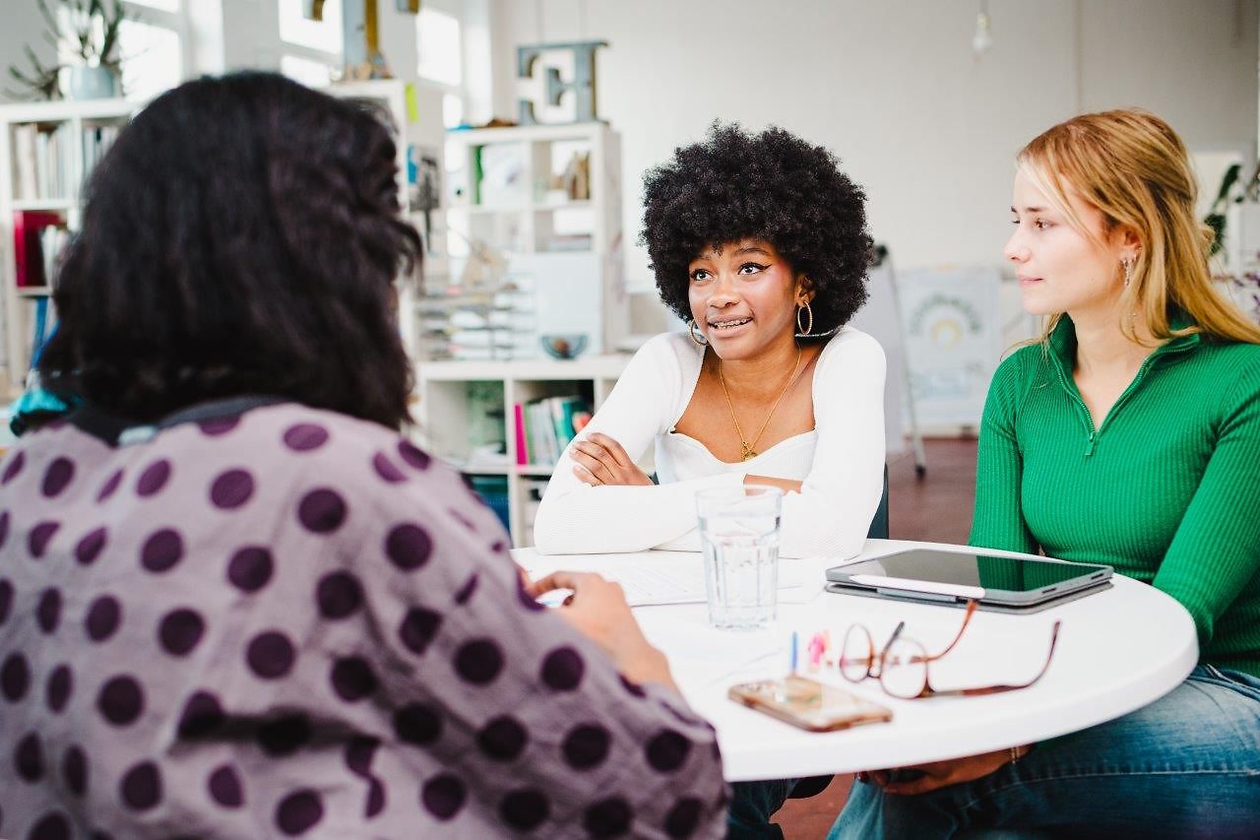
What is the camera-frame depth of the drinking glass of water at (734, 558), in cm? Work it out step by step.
Edges: (738, 486), (738, 630)
Real size across the view ≈ 15.1 cm
Size in the image = 630 - 486 = 144 px
Focal length ≈ 1220 px
Depth = focal length · real size / size in the image = 1220 · 15.1 / 144 = 127.9 cm
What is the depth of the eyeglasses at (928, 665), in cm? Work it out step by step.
Edges: (837, 661), (1058, 643)
Real size across the view ≈ 20.0 cm
Size in the image = √((1058 - 837)² + (661 - 643)²) = 222 px
Depth = focal length · real size / size in the image = 1220 · 20.0 / 222 = 109.9 cm
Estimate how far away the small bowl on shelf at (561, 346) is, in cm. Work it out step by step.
Edges: (539, 343), (588, 342)
Real size across the view ≈ 16.2 cm
Size in the image = √((588 - 539)² + (343 - 342)²) = 49 px
Depth = focal length · real size / size in the image = 1220 · 16.2 / 49 = 403.3 cm
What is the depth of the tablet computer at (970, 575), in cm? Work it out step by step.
Edges: (837, 566), (1095, 590)
Real size across the view ≈ 29.7 cm
Size in the image = √((1095 - 837)² + (590 - 566)²) = 259 px
Depth = focal length · real size / size in the image = 1220 · 29.7 / 259 = 139.9 cm
